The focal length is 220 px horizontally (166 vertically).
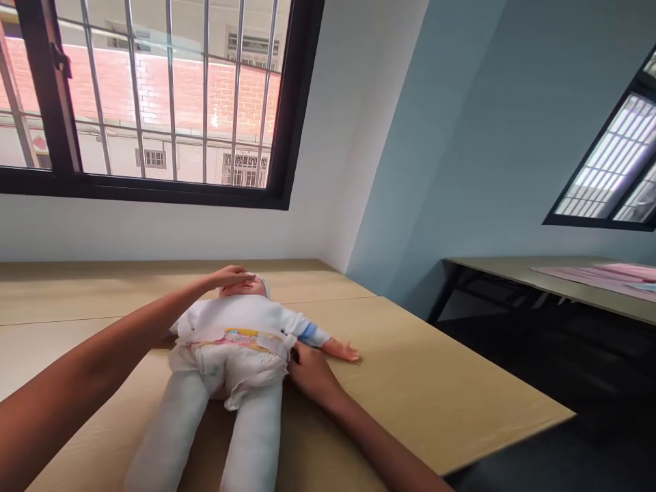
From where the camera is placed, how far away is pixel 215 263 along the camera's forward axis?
86.4 cm

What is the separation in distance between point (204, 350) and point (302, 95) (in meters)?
0.98

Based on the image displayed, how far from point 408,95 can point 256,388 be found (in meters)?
1.01

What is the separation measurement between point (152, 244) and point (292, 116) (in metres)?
0.81

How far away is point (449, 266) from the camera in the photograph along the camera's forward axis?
1.55m

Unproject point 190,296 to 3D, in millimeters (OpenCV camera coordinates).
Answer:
(-199, 101, 294)

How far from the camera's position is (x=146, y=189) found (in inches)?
25.31

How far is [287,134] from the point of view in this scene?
0.78 m

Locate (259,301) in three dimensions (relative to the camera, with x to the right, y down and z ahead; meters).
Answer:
(-0.134, 0.148, 0.427)

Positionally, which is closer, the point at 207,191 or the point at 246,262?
the point at 207,191

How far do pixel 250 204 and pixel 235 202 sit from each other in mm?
60

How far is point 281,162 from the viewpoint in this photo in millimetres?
815

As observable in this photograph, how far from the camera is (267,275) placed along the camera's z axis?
75.6 cm

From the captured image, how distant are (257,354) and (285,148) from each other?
843mm

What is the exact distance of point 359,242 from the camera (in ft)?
2.91

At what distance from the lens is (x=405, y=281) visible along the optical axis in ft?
3.86

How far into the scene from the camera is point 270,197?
841 mm

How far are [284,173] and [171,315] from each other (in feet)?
2.50

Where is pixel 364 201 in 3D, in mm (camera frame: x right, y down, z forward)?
(120, -204, 828)
